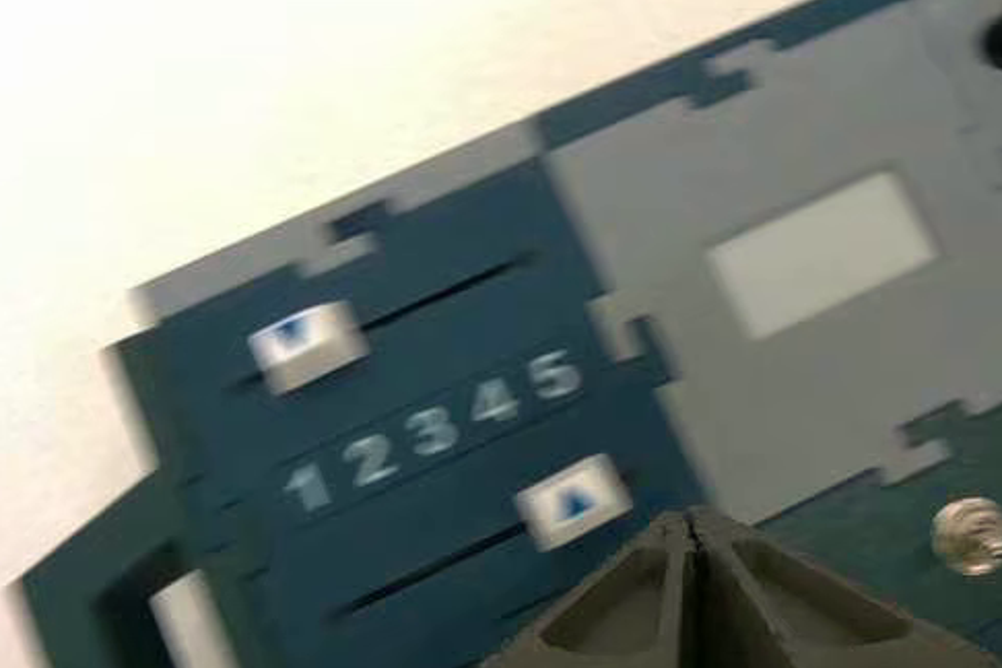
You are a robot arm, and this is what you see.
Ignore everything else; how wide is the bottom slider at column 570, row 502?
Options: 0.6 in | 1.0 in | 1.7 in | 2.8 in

0.6 in

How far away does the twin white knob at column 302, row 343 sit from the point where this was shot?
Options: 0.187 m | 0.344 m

0.187 m

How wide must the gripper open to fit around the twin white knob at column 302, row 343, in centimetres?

1.4 cm.

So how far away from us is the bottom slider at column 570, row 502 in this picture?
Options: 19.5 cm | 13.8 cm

19.5 cm

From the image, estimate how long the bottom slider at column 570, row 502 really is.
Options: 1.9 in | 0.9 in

0.9 in

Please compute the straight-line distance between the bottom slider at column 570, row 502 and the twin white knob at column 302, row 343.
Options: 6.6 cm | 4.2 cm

6.6 cm

